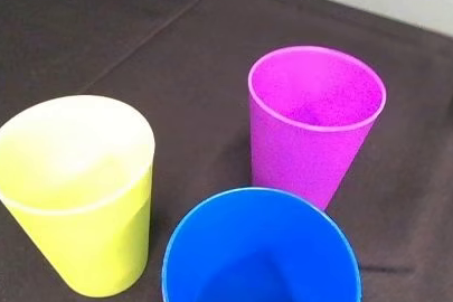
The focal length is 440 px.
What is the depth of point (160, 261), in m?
0.232
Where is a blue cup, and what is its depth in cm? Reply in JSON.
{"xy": [261, 274], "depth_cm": 18.1}
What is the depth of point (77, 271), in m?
0.190
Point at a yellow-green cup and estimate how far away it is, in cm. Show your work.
Location: (69, 162)
Edge pixels: (30, 107), (147, 252)
Size in the image = sqrt((147 - 30)**2 + (252 - 107)**2) = 186 px
True size ~ 8.2 cm
Distance = focal length * true size / size in the image = 440 * 8.2 / 186 = 19.4 cm
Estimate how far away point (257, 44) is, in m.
0.377
